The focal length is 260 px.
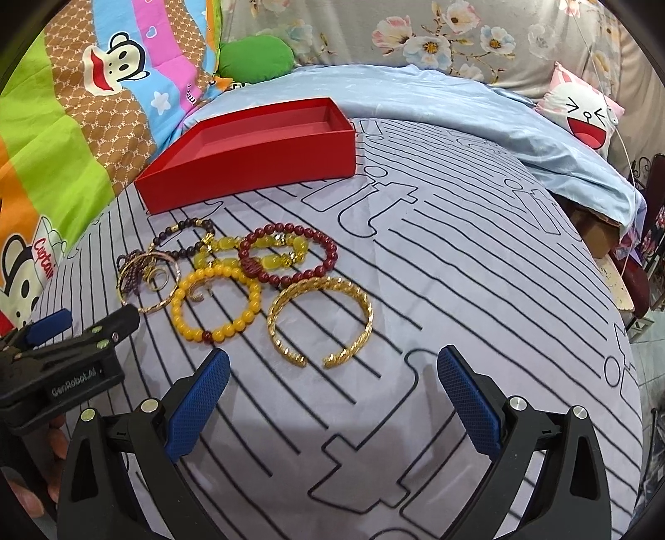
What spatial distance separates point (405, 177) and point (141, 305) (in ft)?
0.890

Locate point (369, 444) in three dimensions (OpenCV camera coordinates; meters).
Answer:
(0.016, 0.076, 0.101)

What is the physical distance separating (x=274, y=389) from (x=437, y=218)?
0.177 metres

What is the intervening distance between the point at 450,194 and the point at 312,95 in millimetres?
414

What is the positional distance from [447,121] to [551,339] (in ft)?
1.382

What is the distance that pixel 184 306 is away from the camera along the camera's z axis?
159 mm

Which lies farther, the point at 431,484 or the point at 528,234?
the point at 528,234

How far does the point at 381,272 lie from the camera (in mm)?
167

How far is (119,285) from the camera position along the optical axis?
0.518ft

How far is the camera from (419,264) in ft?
0.555

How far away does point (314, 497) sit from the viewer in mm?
84

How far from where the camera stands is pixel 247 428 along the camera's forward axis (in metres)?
0.107

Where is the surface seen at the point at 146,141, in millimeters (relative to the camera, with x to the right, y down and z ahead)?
(-374, -275, 356)

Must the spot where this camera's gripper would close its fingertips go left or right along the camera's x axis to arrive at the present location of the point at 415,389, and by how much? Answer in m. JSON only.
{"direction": "right", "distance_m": 0.040}

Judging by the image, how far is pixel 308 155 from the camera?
0.222 metres

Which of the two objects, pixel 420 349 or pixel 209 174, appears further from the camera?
pixel 209 174

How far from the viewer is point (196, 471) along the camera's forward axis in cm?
8.9

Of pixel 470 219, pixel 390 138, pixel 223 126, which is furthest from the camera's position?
pixel 223 126

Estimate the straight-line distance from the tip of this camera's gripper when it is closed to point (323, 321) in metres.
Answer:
0.023

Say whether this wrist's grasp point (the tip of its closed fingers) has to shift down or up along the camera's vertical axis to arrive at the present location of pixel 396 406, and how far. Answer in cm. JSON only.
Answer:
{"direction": "down", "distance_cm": 2.5}

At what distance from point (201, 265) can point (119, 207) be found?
0.255 m

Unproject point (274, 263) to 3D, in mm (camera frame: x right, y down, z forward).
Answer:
(-41, -11, 173)

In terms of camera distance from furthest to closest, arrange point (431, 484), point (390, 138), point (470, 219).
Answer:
point (390, 138)
point (470, 219)
point (431, 484)

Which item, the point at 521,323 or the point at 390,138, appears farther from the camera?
the point at 390,138

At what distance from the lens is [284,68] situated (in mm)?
824

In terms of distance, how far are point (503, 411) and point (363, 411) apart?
67 mm

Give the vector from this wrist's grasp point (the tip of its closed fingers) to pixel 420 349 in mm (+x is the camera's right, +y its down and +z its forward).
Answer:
(46, 1, 2)
